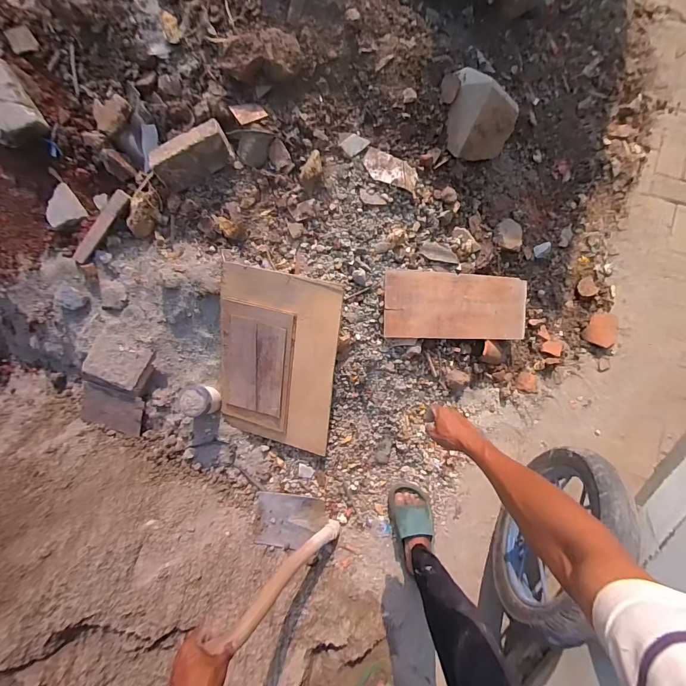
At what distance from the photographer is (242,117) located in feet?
3.163

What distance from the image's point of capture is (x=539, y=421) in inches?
48.15

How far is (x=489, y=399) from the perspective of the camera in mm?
1196

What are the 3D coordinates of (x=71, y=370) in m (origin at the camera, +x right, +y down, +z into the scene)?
(-0.901, 0.092, 1.175)

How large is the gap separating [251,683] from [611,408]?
1366 millimetres

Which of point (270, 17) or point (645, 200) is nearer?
point (270, 17)

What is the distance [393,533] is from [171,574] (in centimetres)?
65.9

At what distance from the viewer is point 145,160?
39.63 inches

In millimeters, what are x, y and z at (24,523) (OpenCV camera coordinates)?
(-853, 484, 949)

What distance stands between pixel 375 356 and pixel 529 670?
92.3 cm

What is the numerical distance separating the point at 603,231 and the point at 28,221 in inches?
75.45

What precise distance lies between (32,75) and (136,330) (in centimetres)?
73.8

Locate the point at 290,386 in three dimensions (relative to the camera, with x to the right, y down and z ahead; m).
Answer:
(-0.154, 0.126, 1.036)

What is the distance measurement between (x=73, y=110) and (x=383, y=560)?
1.616 metres

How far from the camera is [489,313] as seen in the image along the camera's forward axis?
1.123 m

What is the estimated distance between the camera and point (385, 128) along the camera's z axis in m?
1.005

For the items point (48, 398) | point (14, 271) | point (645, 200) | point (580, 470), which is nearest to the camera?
point (580, 470)

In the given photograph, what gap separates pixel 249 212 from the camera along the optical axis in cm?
103.3

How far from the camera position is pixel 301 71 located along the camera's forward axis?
956 millimetres

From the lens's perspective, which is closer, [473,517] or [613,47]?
[473,517]

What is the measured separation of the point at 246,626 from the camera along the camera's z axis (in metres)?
0.622

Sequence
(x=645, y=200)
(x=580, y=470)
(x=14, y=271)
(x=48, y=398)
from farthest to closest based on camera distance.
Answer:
(x=645, y=200) → (x=48, y=398) → (x=14, y=271) → (x=580, y=470)

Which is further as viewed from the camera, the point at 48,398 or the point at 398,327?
the point at 48,398
